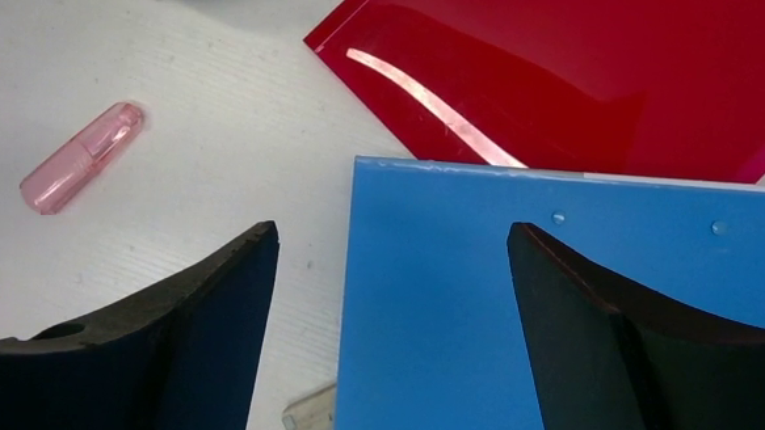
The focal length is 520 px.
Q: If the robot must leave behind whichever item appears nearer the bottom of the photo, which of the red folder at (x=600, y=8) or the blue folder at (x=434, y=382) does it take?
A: the red folder
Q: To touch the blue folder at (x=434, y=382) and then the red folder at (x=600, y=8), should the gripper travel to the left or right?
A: right
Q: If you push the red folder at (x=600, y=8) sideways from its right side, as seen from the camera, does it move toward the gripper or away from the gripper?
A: toward the gripper
